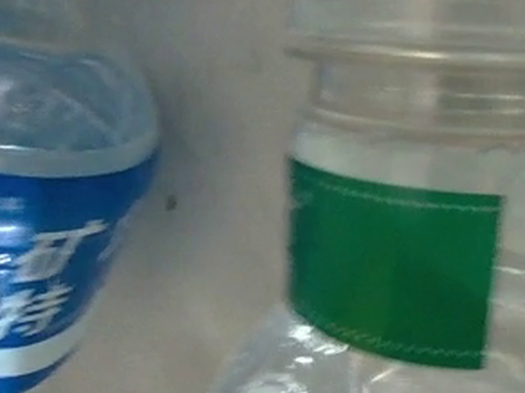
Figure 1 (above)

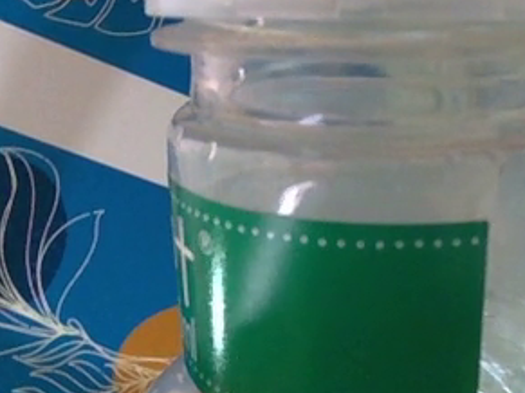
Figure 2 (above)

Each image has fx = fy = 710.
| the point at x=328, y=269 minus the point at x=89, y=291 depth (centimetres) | -68.8 |
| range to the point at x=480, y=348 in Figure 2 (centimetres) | 7.1 |
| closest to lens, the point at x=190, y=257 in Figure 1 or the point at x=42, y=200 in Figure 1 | point at x=42, y=200 in Figure 1 |
